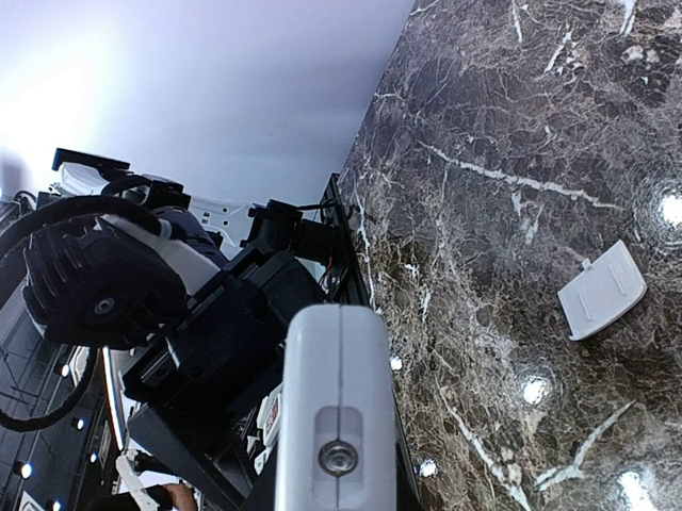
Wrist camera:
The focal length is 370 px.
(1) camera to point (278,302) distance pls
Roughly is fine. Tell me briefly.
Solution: Maybe 14 cm.
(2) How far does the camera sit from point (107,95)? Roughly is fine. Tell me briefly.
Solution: I'd estimate 58 cm.
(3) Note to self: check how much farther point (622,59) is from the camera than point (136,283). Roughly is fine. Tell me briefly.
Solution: 4 cm farther.
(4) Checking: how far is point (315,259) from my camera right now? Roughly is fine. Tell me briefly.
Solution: 57 cm from the camera.
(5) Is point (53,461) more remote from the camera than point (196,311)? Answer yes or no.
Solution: yes
